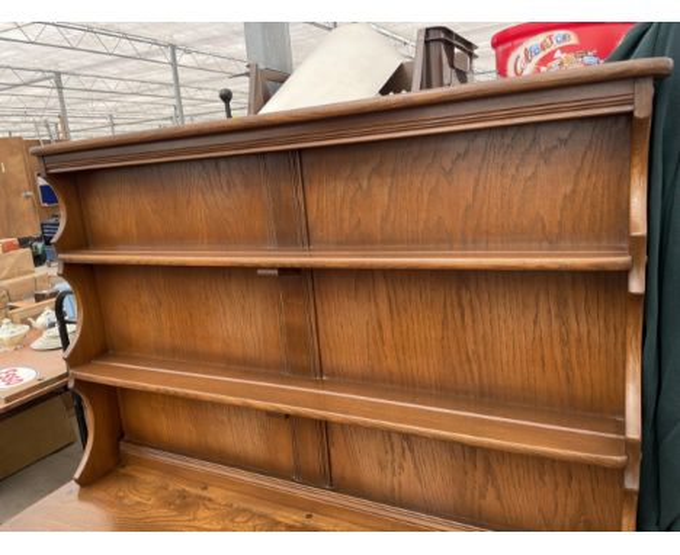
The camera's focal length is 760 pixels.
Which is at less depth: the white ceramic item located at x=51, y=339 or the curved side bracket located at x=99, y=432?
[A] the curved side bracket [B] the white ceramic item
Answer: A
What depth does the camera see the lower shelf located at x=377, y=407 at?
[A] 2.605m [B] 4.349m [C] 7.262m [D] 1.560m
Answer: D
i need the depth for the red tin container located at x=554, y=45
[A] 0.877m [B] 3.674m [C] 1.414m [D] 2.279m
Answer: C
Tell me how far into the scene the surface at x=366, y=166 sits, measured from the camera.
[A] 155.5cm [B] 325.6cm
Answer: A
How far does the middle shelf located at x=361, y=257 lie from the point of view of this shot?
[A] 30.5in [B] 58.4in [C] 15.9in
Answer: B
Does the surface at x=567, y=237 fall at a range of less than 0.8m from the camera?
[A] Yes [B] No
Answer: B
